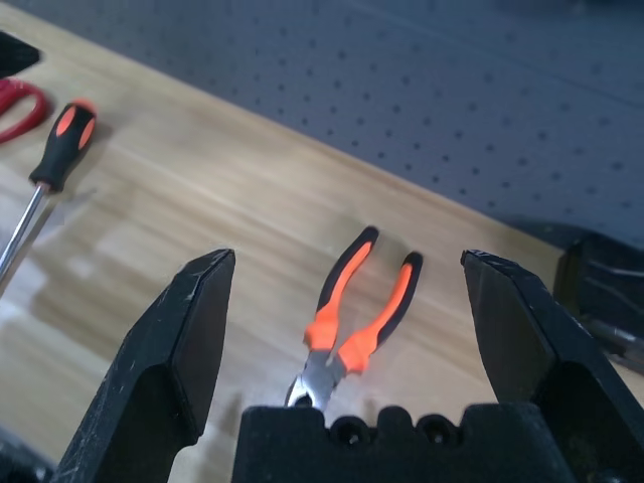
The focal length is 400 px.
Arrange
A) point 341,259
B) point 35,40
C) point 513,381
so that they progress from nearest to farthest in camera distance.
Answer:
point 513,381 < point 341,259 < point 35,40

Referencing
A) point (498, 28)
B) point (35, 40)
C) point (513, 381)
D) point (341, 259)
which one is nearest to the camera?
point (513, 381)

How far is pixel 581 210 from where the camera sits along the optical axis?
277mm

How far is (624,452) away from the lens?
0.063 meters

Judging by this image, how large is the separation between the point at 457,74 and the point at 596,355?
218 mm

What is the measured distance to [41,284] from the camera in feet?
0.829

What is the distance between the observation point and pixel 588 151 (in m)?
0.245

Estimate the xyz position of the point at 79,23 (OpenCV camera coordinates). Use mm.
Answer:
(-232, -209, 381)

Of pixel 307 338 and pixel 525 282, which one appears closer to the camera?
pixel 525 282

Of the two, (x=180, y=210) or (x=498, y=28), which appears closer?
(x=498, y=28)

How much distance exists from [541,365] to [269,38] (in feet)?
0.944

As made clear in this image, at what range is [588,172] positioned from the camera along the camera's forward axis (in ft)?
0.837

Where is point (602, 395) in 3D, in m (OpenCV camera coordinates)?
(0.049, 0.027, 0.068)

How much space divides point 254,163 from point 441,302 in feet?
0.598

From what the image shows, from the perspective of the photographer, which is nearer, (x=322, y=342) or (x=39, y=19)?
(x=322, y=342)

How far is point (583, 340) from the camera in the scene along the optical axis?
78mm

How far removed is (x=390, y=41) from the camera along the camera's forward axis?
0.253m

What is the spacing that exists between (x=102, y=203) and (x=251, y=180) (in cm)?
11.2

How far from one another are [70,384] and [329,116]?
0.255m

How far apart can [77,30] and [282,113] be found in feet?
0.776

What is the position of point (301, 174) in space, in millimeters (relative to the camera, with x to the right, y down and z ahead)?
(-14, -53, 325)

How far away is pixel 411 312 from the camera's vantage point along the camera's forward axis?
10.46 inches

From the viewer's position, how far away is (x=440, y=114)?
27.4 centimetres
